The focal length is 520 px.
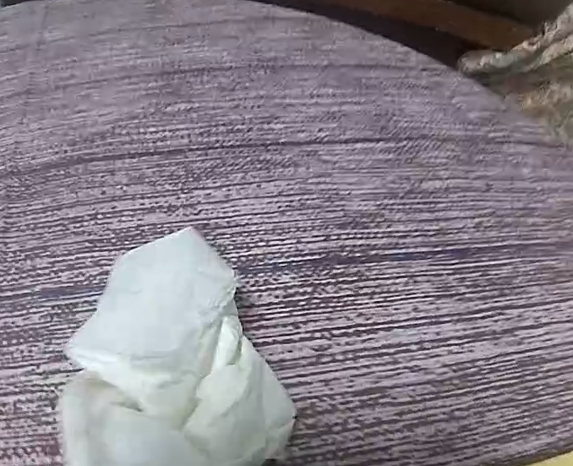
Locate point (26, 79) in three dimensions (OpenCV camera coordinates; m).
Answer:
(-0.151, -0.100, 0.280)

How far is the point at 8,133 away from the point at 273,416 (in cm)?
20.2

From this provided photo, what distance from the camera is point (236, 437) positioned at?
4.48 inches

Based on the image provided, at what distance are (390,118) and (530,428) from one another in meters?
0.172

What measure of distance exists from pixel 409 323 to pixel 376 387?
2.9 cm

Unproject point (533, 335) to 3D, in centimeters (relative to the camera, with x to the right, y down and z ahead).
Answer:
(9.1, 3.2, 17.1)

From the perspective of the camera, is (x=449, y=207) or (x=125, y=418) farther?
(x=449, y=207)

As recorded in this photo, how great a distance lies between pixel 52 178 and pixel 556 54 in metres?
0.512

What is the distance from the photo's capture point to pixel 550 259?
0.663ft

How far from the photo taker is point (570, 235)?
21.7 centimetres

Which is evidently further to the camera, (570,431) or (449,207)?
(449,207)

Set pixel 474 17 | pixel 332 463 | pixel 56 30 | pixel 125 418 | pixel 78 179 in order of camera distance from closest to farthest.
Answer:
pixel 125 418 < pixel 332 463 < pixel 78 179 < pixel 56 30 < pixel 474 17

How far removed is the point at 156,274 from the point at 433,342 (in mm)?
90

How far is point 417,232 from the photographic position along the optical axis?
202 mm

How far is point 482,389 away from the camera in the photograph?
0.152 meters

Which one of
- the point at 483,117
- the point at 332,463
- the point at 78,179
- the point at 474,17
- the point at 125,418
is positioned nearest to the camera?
the point at 125,418

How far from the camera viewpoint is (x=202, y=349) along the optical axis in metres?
0.126

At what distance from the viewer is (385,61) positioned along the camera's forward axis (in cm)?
32.4

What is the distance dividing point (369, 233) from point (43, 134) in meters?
0.161

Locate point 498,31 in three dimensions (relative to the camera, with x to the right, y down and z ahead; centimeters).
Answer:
(23.3, -22.6, 50.5)

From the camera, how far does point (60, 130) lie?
0.776 ft

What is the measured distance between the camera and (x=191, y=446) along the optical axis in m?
0.105

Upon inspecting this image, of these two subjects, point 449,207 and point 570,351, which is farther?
point 449,207
